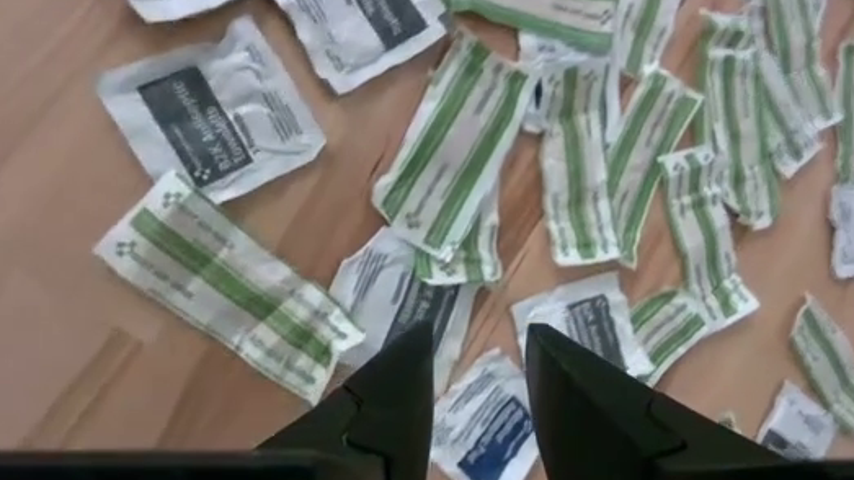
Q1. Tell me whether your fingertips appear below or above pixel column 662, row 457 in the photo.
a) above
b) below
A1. a

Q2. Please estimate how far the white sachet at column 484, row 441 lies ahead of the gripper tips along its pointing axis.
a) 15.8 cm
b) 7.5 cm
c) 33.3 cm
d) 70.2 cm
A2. b

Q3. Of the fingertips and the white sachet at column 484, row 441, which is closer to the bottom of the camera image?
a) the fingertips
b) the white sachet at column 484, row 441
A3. b

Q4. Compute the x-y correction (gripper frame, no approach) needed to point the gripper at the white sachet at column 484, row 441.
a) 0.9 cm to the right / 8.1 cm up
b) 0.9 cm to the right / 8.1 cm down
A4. b

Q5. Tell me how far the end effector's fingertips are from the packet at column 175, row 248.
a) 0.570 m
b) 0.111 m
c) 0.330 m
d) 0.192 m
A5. b

